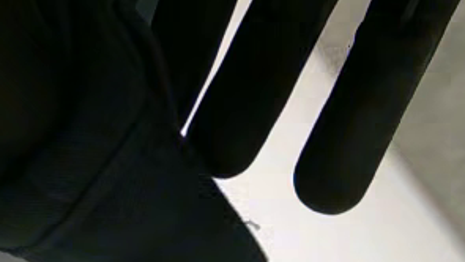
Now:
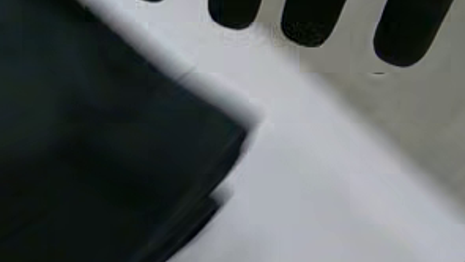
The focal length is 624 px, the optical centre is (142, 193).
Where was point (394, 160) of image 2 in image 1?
out of view
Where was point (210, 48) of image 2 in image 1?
out of view
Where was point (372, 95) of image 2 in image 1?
out of view
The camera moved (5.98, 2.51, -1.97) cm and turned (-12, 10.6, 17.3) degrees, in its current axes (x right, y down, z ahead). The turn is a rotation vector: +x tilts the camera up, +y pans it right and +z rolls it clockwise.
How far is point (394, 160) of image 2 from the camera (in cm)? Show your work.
In image 1: out of view, so can't triangulate
Depth by eye ≈ 59.5 cm
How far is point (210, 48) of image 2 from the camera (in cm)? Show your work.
In image 1: out of view, so can't triangulate
Depth by eye ≈ 51.7 cm
